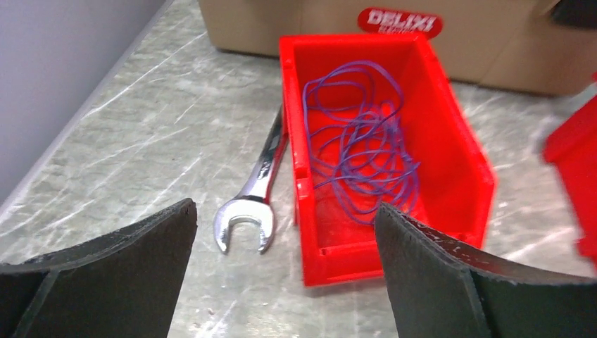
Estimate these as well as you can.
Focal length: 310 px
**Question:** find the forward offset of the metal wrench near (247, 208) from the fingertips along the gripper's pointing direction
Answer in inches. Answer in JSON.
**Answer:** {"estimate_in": 2.0}

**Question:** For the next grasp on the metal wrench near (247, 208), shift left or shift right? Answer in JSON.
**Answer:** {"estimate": "left"}

